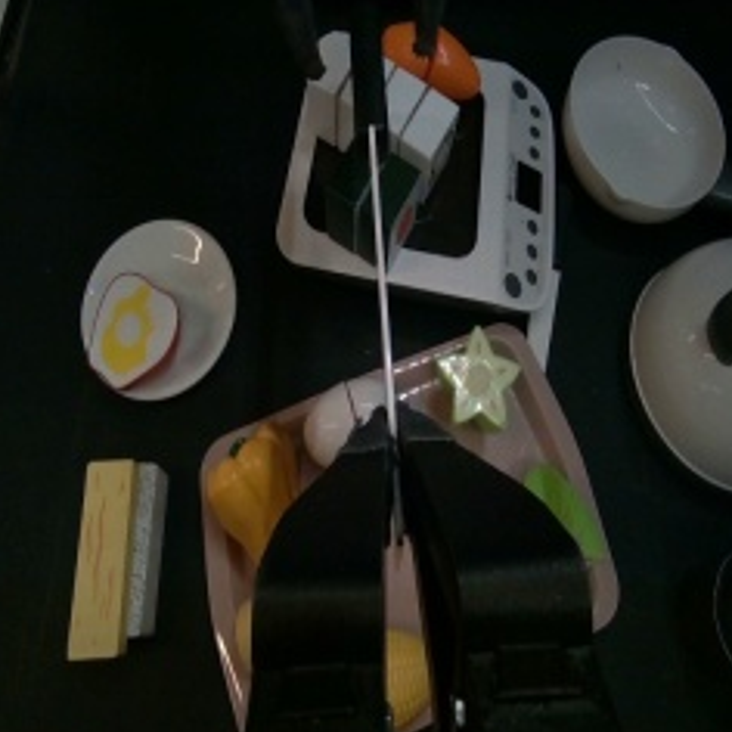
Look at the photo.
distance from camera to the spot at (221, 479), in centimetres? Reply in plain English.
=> Along the camera's viewing axis, the spot at (221, 479) is 23.9 cm out.
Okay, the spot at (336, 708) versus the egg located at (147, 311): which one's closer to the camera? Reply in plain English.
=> In this photo, of the spot at (336, 708) and the egg located at (147, 311), the one closer to the camera is the spot at (336, 708).
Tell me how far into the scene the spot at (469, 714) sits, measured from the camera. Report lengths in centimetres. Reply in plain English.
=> From the viewpoint of this photo, the spot at (469, 714) is 7.4 cm away.
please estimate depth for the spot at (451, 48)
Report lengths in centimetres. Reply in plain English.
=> The estimated depth of the spot at (451, 48) from the camera is 31.6 cm.
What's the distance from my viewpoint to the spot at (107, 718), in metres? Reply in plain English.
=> The camera sees the spot at (107, 718) at a depth of 0.245 m.
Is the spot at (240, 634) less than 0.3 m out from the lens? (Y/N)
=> Y
